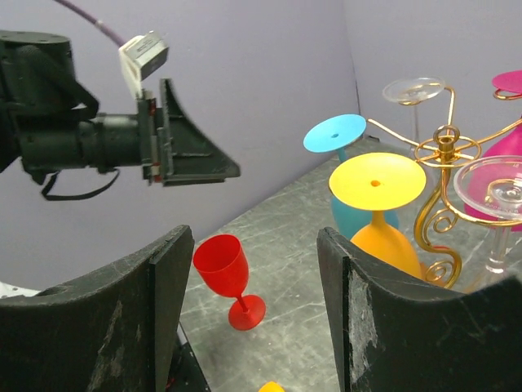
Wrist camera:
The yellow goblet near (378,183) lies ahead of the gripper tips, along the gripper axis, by 9.6 cm.
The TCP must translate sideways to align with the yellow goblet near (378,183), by 9.6 cm right.
